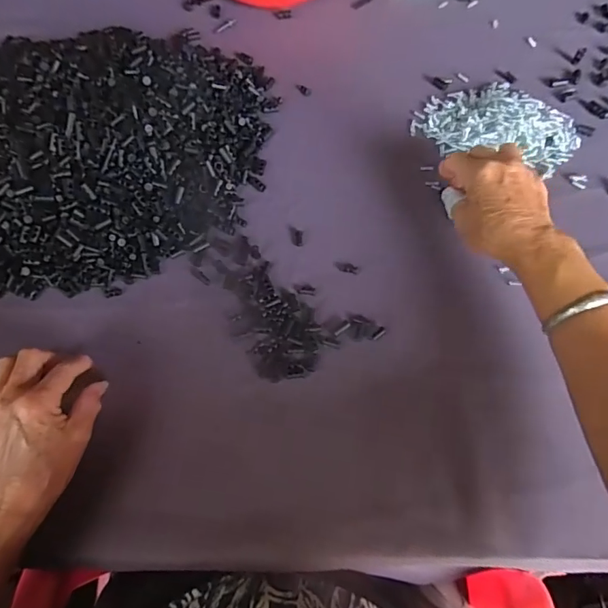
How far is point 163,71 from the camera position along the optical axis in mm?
489

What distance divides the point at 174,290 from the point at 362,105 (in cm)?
33.2

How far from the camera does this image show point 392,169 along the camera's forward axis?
0.51 m

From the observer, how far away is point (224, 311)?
424 mm

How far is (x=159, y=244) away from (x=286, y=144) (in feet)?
0.65

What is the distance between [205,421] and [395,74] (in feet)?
1.62

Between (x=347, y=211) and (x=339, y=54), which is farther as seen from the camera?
(x=339, y=54)

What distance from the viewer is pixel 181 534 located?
0.34m

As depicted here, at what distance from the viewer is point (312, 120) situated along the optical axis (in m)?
0.55

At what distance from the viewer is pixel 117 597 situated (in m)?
0.40

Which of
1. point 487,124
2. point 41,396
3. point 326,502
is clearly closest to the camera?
point 41,396

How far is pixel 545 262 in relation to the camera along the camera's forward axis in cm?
35.2

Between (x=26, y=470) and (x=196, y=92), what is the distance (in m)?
0.42

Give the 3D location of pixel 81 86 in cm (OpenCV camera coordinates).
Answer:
(-24.0, -23.4, 46.2)

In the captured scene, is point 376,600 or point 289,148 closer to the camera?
point 376,600

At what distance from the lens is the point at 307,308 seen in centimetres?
42.7

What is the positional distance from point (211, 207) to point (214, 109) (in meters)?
0.13

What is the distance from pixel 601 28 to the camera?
60.7 centimetres

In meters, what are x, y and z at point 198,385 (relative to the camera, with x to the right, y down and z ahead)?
(-0.097, 0.075, 0.387)

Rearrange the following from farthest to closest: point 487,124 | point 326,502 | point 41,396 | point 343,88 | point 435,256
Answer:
point 343,88
point 487,124
point 435,256
point 326,502
point 41,396

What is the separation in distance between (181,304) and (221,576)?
25.1 centimetres

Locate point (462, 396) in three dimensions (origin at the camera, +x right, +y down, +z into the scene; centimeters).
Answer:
(14.0, 8.4, 39.5)

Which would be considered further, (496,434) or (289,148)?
(289,148)
